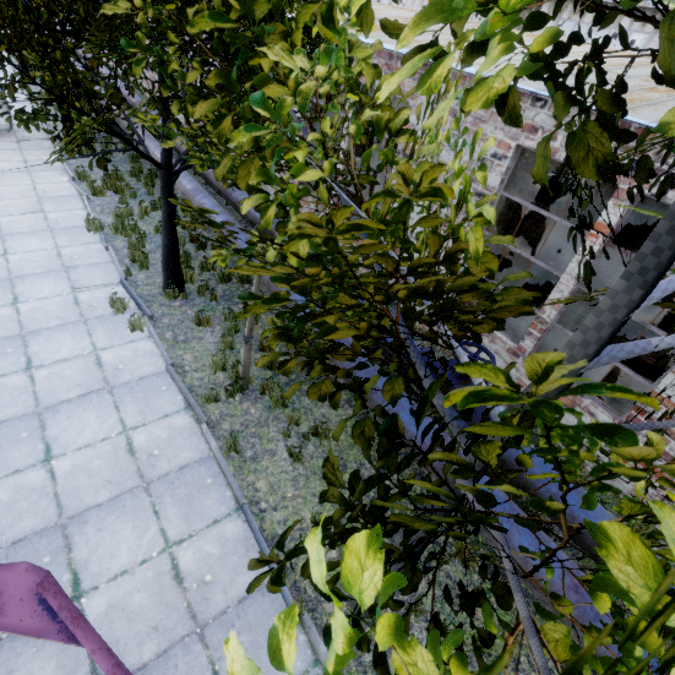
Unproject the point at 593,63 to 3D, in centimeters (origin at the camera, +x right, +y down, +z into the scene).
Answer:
(161, -173, 249)

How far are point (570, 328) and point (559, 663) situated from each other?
6.96 metres

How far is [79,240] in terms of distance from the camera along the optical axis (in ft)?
31.9

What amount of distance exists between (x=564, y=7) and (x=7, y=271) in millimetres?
31658

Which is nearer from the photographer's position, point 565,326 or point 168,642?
point 168,642

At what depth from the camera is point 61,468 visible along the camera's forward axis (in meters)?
5.46

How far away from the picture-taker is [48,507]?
5.05 m

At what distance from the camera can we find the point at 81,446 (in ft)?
18.9

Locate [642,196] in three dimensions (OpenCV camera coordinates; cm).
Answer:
(159, -73, 207)

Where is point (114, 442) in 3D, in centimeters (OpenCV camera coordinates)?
(-338, 159, 589)

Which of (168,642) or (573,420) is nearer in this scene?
(168,642)

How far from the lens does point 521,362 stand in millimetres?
7554

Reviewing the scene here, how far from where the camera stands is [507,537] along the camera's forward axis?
4626mm

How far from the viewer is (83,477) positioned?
5.43 metres

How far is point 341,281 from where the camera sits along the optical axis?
1.79 m

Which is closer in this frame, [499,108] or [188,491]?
[499,108]

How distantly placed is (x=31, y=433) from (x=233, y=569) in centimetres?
367

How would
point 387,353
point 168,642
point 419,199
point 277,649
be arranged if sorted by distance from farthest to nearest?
point 387,353 > point 168,642 > point 419,199 > point 277,649

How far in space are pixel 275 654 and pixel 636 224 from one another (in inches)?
772

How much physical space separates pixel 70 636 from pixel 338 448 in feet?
15.9

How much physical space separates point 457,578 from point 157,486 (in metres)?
4.31

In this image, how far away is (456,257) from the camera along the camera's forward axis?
3.17m

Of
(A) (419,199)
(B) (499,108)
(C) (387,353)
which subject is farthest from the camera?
(C) (387,353)
